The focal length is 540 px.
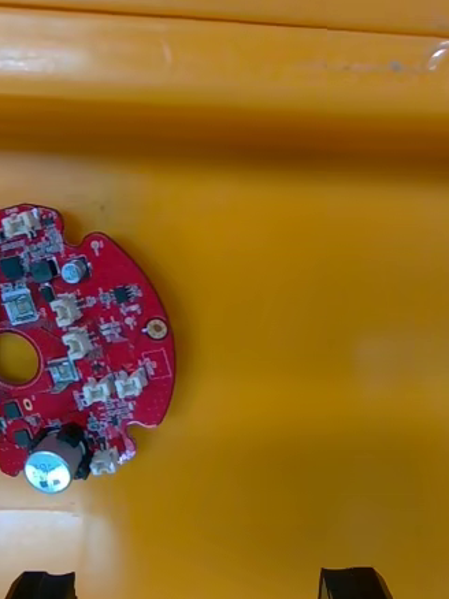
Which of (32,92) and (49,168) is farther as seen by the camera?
(49,168)

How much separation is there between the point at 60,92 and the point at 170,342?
0.274 ft

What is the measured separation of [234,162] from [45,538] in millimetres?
156

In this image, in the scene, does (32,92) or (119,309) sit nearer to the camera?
(32,92)

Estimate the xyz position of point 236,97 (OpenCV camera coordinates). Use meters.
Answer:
(0.002, -0.038, 0.106)

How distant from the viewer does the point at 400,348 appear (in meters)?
0.191

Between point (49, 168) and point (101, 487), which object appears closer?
point (49, 168)

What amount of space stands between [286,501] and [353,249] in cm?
9.9

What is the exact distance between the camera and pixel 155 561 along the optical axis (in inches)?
8.12

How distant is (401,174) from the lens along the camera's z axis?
0.176m

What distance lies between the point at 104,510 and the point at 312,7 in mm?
176

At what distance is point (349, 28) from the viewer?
0.344 ft

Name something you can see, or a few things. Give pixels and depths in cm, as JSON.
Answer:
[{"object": "round red circuit board", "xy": [34, 346], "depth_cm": 16.9}]

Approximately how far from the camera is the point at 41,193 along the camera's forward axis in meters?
0.168

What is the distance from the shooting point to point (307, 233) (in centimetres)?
17.8

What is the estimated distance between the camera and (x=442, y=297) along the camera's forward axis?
0.616 feet

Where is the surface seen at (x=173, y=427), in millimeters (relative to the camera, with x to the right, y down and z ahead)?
(-19, 46, 192)

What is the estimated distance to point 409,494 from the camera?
0.683 ft
